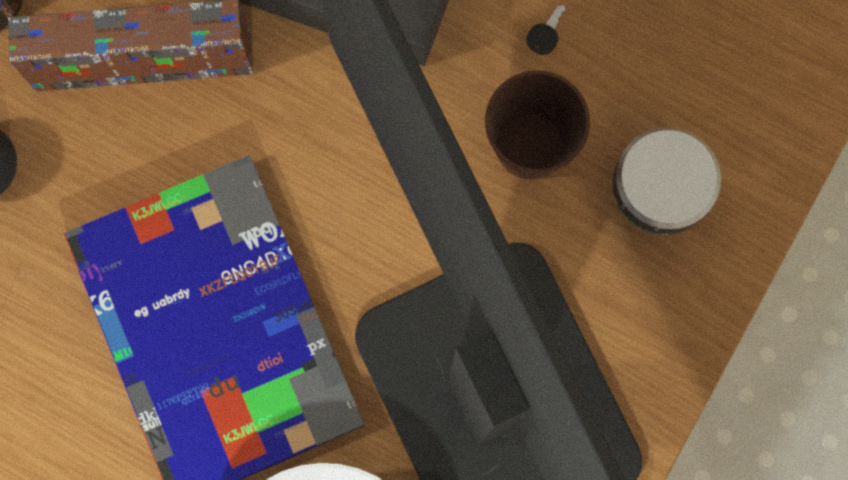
Prompt: Report the depth value at the cup located at x=536, y=123. Measure in centimetres. Digits only.
Response: 130

Prompt: Estimate the distance between the camera and pixel x=361, y=117. Measure in centimetres. Digits only.
Response: 131

Prompt: What distance separates the box located at x=131, y=45 from the camera? Measure in centimetres. Digits only.
Response: 123

Prompt: In this picture, how far from the camera is pixel x=231, y=271? Measure in centimetres. Digits only.
Response: 126

Prompt: what is distance of the book located at x=213, y=328 to the camera
Measure in centimetres. Digits only.
Response: 125

